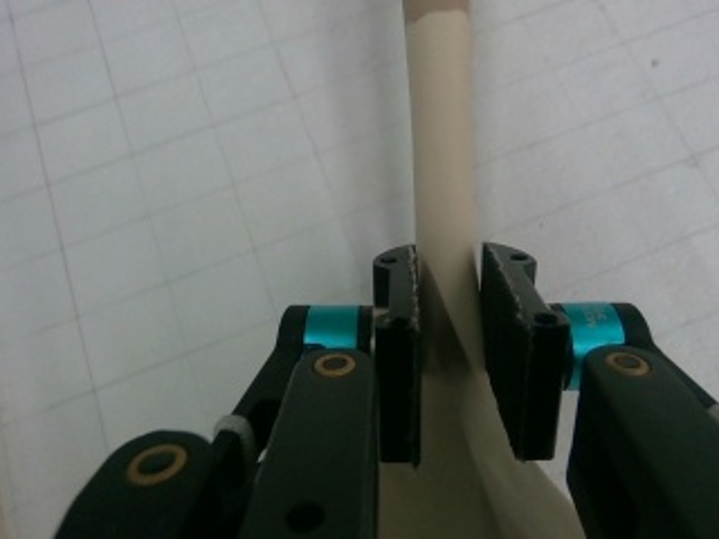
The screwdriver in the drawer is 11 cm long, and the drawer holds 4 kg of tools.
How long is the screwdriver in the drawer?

The screwdriver is 11 cm long.

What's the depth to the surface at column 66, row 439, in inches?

5 inches.

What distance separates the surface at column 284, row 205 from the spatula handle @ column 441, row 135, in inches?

2 inches.

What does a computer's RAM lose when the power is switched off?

The data stored in it

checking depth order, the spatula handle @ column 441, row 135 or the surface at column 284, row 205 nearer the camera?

The spatula handle @ column 441, row 135.

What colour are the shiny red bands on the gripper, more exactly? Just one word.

Teal

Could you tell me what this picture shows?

A black two-jawed gripper is positioned around a long cream-coloured object that widens towards the bottom, above a pale surface marked with grid lines.

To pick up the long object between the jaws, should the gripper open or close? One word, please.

Close

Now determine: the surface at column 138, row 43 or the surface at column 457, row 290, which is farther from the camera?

The surface at column 138, row 43.

